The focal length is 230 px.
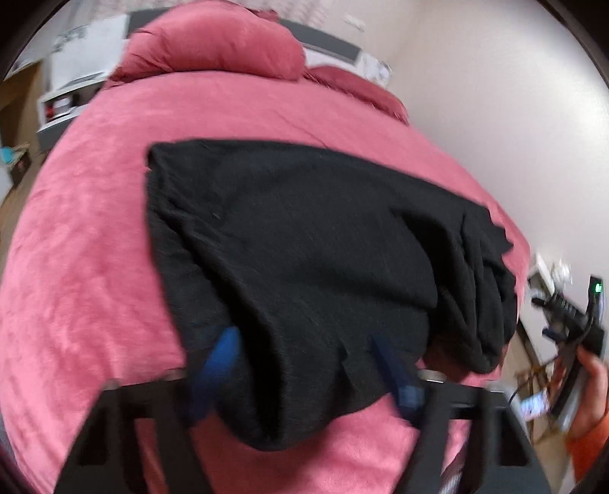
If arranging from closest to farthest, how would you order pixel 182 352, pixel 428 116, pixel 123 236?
pixel 182 352 → pixel 123 236 → pixel 428 116

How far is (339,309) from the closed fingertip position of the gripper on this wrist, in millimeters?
71

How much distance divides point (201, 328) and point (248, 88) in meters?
0.743

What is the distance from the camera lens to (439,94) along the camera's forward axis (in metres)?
1.481

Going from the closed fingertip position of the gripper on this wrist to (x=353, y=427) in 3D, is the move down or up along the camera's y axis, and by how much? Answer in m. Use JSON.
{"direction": "down", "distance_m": 0.106}

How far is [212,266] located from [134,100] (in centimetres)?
60.2

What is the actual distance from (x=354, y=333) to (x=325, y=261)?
2.67 inches

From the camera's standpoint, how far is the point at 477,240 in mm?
356

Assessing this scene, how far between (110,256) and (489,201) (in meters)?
1.342

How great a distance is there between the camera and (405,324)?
21.2cm

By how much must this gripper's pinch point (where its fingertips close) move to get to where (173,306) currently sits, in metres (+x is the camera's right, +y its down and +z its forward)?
(-0.085, -0.003, 0.005)

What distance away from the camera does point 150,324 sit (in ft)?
0.491

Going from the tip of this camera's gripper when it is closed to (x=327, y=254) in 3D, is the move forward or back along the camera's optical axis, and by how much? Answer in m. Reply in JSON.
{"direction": "forward", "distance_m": 0.075}

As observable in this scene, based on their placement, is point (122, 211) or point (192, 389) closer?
point (192, 389)

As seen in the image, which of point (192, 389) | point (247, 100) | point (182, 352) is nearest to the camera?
point (192, 389)

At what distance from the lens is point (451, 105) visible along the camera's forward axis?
144.0 cm

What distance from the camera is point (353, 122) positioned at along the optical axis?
2.108 feet

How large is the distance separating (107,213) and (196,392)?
24.0 centimetres

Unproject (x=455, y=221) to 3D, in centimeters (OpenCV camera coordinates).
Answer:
(35.5, -8.7, 44.5)

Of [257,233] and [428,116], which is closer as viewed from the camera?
[257,233]

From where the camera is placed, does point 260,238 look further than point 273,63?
No

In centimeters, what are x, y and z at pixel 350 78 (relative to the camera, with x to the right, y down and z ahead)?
(29.6, -108.3, 104.9)

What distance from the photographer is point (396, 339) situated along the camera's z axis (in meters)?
0.201

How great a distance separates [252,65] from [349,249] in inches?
36.47

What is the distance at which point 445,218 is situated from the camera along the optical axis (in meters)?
0.425

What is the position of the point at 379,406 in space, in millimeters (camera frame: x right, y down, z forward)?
(72, 136, 172)

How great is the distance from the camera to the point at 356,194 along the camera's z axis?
0.978ft
